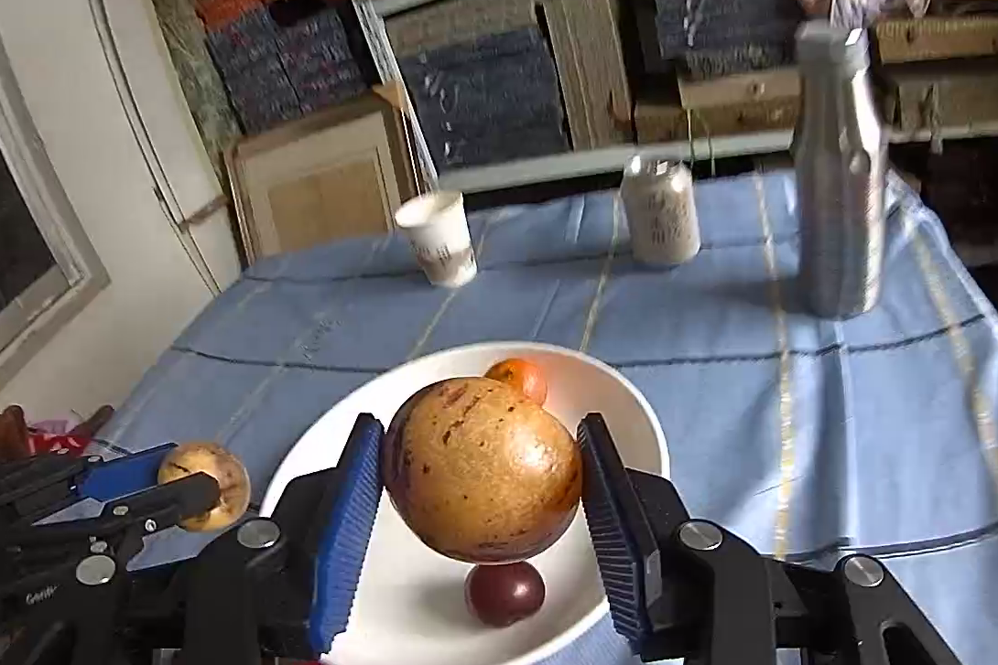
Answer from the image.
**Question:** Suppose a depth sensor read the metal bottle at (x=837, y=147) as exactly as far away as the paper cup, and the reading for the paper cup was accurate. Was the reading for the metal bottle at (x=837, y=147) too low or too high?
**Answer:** too high

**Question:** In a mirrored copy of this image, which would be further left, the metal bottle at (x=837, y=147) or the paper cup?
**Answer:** the metal bottle

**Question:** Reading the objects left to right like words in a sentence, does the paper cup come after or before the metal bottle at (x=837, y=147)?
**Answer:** before

